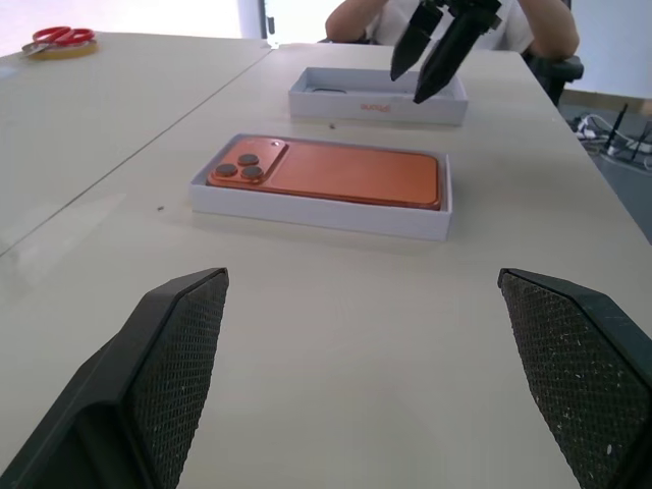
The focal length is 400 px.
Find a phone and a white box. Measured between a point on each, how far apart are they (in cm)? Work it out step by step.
Phone: pixel (304, 168), depth ~ 28.6 cm
White box: pixel (331, 102), depth ~ 40.8 cm
Offset in the image plane ~ 9.4 cm
Depth offset = 40.8 - 28.6 = 12.2 cm
Total distance = sqrt(offset in the image plane**2 + depth offset**2) = sqrt(9.4**2 + 12.2**2) = 15.4 cm
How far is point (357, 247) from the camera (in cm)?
24.8
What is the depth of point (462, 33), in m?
0.288
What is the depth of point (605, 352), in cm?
6.4
